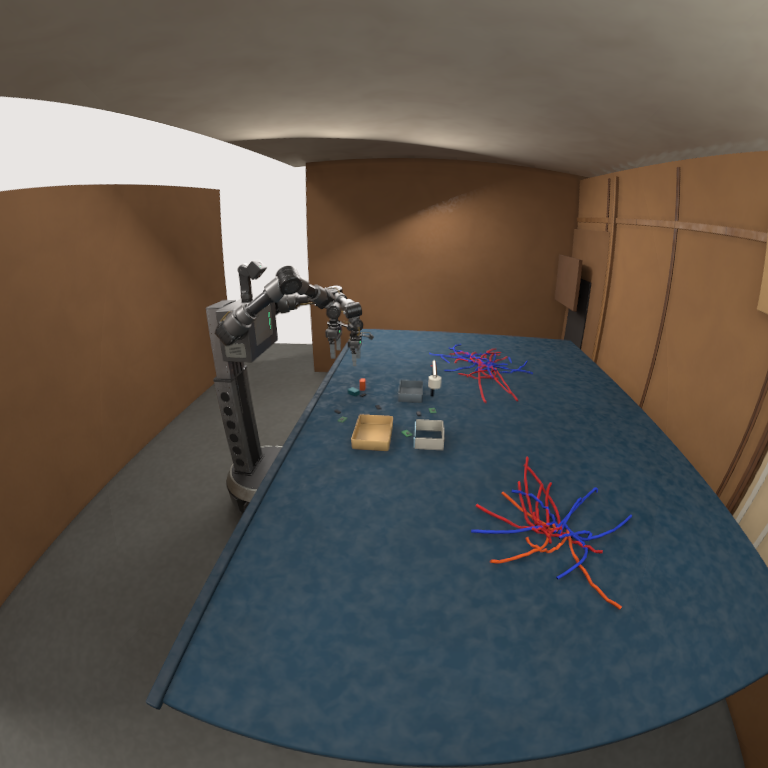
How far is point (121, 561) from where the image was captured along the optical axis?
1603 mm

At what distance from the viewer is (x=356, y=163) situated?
10.523ft

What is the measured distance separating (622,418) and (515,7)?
1.970 metres

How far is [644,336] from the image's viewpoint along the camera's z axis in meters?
2.127

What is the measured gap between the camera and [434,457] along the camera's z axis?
58.10 inches

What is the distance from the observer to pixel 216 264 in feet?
12.280

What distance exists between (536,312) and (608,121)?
245.7 cm

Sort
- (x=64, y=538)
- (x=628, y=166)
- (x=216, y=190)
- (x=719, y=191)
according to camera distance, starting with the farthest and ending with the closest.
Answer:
(x=216, y=190)
(x=628, y=166)
(x=64, y=538)
(x=719, y=191)

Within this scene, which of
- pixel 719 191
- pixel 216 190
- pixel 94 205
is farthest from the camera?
pixel 216 190

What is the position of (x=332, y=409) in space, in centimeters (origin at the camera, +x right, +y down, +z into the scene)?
(-26.6, 13.2, 185.0)

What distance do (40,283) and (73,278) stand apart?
303 millimetres

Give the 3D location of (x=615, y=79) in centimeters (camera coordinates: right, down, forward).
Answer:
(92.1, -121.1, 85.4)

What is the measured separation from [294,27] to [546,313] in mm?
3592

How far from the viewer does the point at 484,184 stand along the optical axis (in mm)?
3164

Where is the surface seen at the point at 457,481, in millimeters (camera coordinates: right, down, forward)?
(282, 374, 1331)

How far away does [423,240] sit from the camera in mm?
3487

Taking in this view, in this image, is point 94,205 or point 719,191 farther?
point 94,205

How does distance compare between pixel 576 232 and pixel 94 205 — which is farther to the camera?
pixel 576 232

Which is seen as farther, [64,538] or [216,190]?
[216,190]

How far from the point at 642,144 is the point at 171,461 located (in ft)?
13.563

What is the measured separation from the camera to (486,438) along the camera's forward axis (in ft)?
5.247

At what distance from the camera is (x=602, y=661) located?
608 millimetres

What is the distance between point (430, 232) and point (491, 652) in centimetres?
353.3
